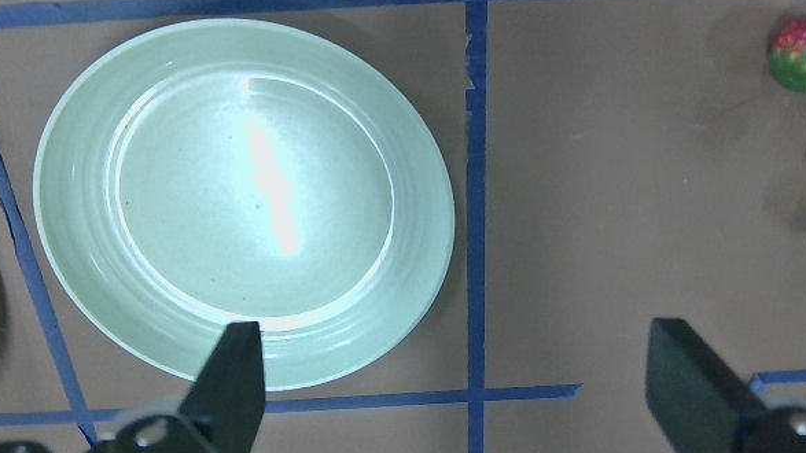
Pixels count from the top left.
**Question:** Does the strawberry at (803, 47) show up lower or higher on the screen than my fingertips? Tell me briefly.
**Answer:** The strawberry at (803, 47) is higher in the picture.

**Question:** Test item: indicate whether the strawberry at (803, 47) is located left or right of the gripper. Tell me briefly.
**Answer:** Right, as far as I can tell.

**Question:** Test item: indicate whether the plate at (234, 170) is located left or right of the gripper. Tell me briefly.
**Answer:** Left, as far as I can tell.

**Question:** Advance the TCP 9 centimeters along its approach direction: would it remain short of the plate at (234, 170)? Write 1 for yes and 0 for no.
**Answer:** 1

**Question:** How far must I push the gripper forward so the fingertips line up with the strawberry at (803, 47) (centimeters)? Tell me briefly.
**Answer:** About 13.8 centimeters along the axis.

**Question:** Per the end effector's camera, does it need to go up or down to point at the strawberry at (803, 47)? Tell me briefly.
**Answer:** It has to go up to point at the strawberry at (803, 47).

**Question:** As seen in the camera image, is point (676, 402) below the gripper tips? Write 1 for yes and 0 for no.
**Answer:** 1.

